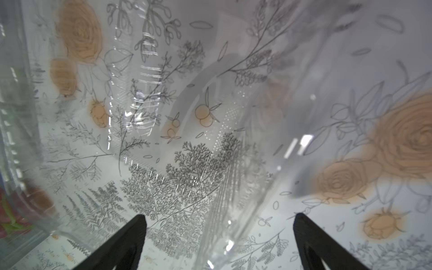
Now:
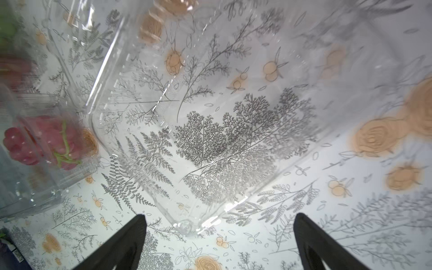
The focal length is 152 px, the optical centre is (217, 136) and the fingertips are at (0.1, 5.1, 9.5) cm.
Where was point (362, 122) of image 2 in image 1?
[322, 165]
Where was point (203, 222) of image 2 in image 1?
out of view
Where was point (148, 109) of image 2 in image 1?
[88, 164]
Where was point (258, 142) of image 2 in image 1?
[210, 193]
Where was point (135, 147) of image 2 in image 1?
[88, 204]
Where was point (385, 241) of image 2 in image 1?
out of view
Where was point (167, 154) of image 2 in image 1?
[120, 209]
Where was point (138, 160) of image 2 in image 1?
[94, 216]
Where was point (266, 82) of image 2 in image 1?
[202, 128]
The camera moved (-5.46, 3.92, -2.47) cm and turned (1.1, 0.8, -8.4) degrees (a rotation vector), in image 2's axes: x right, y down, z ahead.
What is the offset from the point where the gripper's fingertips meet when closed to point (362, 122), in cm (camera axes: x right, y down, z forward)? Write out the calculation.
Same point in image 1: (322, 165)
Lens distortion: small
With the camera's turn undone = (322, 165) rotated by (-1.1, -0.8, 8.4) degrees = (314, 183)
Parallax in y = 183 - 122 = 61 px
Pixels from centre = 183 - 136 = 47 px
Depth = (focal length * move down - pixels from centre * move ahead) / parallax = (152 * 3.92 - 47 * (-2.47)) / 61 = (595.84 - (-116.09)) / 61 = 711.93 / 61 = 11.7 cm
Right of the camera = (x - centre x) * depth / focal length = (362 - 217) * 11.7 / 152 = 11.2 cm
Down from the camera = (y - centre y) * depth / focal length = (122 - 136) * 11.7 / 152 = -1.1 cm
From the fingertips = (right, down, depth) - fingertips = (11.2, -1.1, 11.7) - (0.1, 5.1, 9.5) = (11.1, -6.2, 2.2) cm
Between the fingers? no
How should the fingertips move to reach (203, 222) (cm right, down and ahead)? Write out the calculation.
Same point in image 1: out of view, so can't triangulate
Estimated depth ~ 19.5 cm
Right of the camera ~ -1.9 cm
Down from the camera ~ 10.3 cm
From the fingertips = (right, down, depth) - fingertips = (-1.9, 10.3, 19.5) - (0.1, 5.1, 9.5) = (-2.0, 5.2, 10.0) cm
Between the fingers? no
